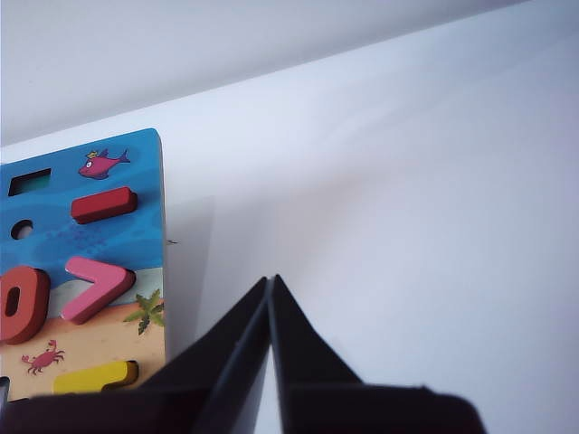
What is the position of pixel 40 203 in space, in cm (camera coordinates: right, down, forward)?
(-16.5, -0.8, 26.8)

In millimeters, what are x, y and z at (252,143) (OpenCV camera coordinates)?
(-42, -73, 416)

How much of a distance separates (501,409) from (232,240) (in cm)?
19.7

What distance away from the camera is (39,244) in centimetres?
25.2

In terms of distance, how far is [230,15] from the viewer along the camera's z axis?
0.50m

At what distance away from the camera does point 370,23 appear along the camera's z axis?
1.740ft

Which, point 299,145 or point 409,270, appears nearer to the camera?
point 409,270

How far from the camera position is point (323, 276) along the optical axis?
10.31 inches

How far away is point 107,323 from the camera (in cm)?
21.8

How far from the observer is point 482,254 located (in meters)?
0.25

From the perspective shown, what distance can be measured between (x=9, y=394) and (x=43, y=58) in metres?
0.44

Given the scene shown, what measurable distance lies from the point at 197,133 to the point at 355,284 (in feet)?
0.94

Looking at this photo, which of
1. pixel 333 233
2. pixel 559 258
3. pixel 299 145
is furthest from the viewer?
pixel 299 145

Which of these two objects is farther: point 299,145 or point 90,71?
point 90,71

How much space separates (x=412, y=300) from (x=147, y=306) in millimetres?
146

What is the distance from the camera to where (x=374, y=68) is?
49.5cm

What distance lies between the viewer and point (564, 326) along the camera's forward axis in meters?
0.20

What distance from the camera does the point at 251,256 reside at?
0.949ft

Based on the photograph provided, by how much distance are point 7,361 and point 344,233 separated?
20.8cm

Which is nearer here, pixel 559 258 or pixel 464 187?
pixel 559 258

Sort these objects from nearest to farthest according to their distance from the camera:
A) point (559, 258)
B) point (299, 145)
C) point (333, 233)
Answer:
point (559, 258) < point (333, 233) < point (299, 145)

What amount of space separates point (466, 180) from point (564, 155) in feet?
0.24

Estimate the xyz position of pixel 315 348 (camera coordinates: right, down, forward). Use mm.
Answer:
(4, 25, 78)
